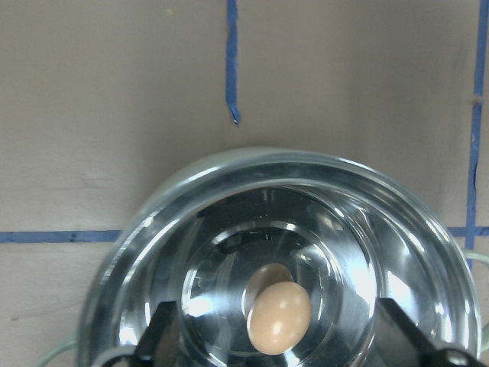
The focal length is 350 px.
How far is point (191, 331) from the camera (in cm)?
28.0
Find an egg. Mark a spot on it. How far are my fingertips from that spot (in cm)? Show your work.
Where the fingertips would meet: pixel (274, 312), depth ≈ 16.0 cm
Egg: pixel (279, 317), depth ≈ 26.1 cm
Forward = object depth - fingertip depth = 26.1 - 16.0 = 10.1 cm
Right of the fingertips ≈ 1.2 cm
Down from the fingertips ≈ 4.0 cm
Distance = √(forward² + right² + down²) = √(10.1² + 1.2² + 4.0²) = 10.9 cm
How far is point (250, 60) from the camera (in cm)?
31.6
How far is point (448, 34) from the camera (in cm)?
33.6
